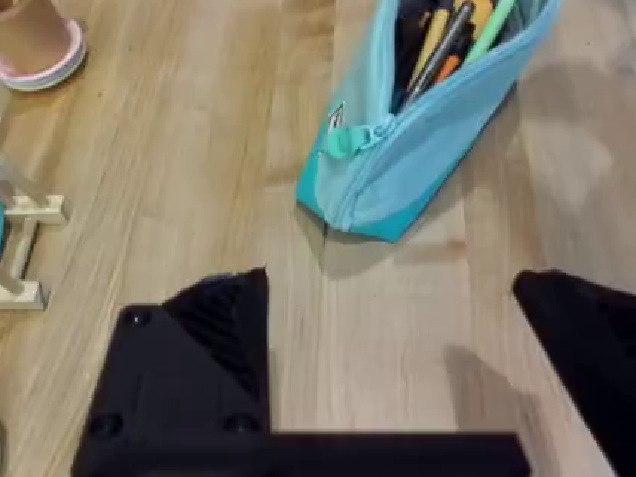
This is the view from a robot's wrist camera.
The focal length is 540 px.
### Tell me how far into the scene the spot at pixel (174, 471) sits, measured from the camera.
Approx. 94 mm.

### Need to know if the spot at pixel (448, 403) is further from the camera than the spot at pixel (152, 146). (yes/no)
No.

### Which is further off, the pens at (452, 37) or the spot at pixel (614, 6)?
The spot at pixel (614, 6).

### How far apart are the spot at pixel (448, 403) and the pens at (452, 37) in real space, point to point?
Approx. 244 mm.

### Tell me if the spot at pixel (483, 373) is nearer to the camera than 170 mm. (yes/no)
No.

